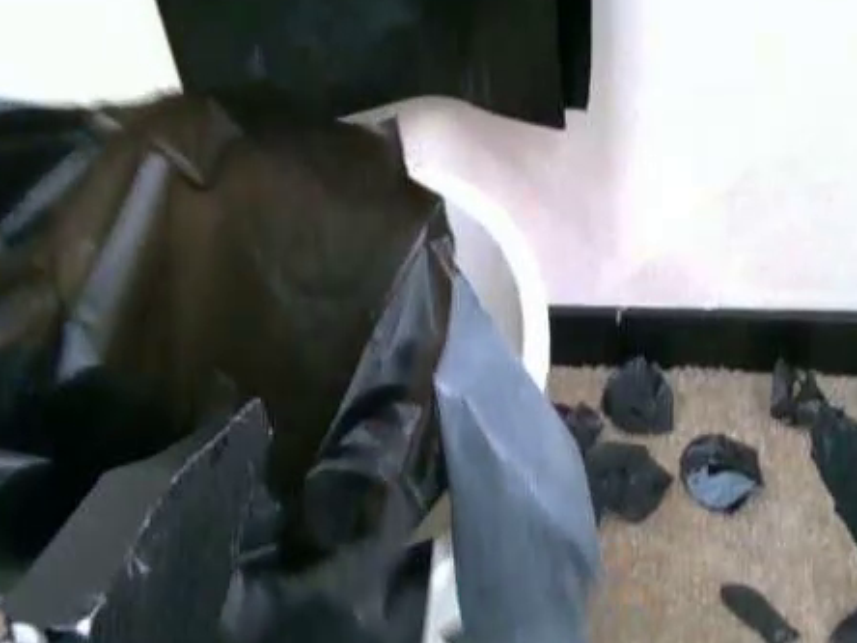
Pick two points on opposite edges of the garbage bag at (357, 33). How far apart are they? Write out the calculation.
True size ≈ 30.4 cm
Endpoints: (166, 33), (589, 33)
Apparent size = 589 - 166 = 423 px
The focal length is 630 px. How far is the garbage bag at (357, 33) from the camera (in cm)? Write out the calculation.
Distance = focal length × true size / apparent size = 630 × 30.4 / 423 = 45.3 cm
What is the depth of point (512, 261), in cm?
27.7
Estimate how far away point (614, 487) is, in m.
0.539
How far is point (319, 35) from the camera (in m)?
0.468
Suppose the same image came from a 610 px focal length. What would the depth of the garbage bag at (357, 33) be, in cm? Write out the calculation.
Distance = focal length × true size / apparent size = 610 × 30.4 / 423 = 43.8 cm
